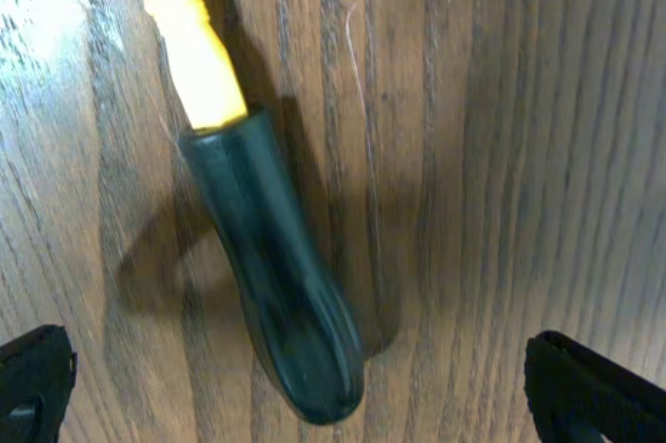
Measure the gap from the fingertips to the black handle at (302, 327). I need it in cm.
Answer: 0.6 cm
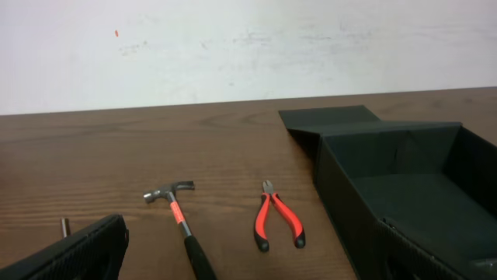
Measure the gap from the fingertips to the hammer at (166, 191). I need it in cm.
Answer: 27.5 cm
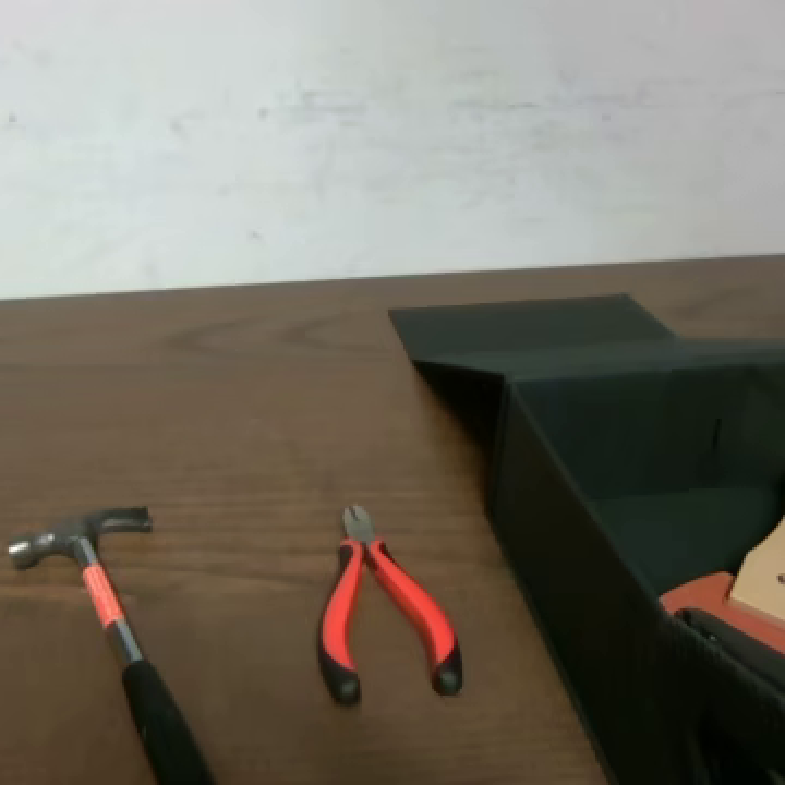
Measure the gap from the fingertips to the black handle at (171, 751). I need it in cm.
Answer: 18.6 cm
